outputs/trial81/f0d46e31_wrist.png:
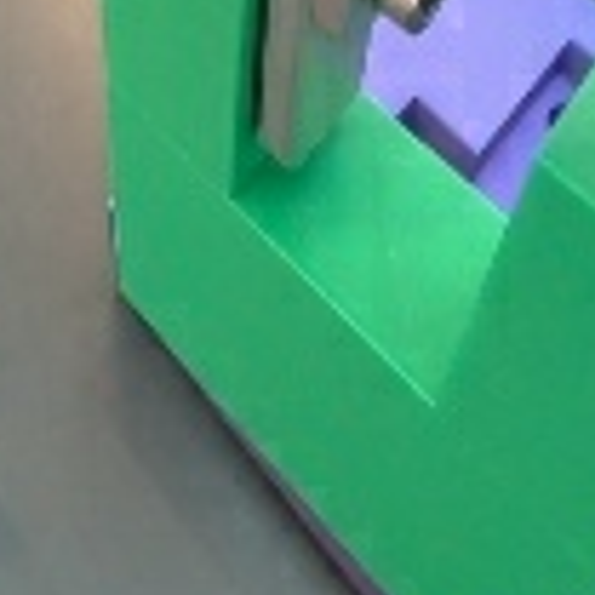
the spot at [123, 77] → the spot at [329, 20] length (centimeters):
4.6
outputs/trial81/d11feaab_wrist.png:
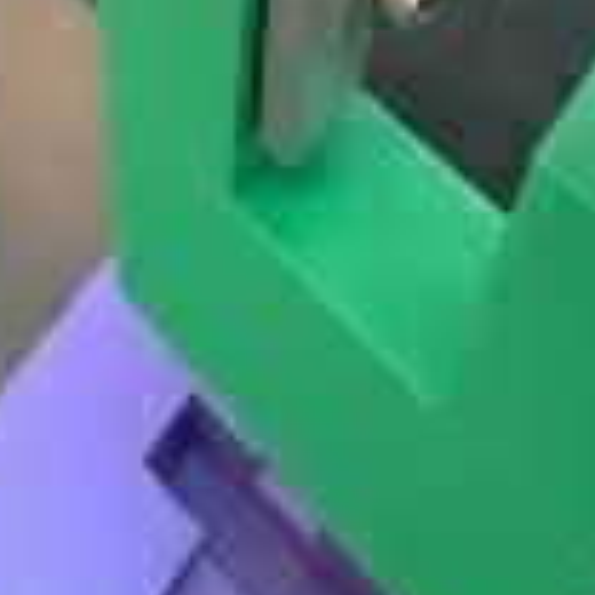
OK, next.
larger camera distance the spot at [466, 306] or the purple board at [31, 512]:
purple board at [31, 512]
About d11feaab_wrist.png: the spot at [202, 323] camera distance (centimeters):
17.8
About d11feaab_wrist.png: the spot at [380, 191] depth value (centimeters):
15.3
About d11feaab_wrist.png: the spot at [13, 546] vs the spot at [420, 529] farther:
spot at [13, 546]
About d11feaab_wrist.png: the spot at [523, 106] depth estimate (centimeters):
40.6
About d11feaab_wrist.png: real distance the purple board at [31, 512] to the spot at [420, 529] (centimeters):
24.2
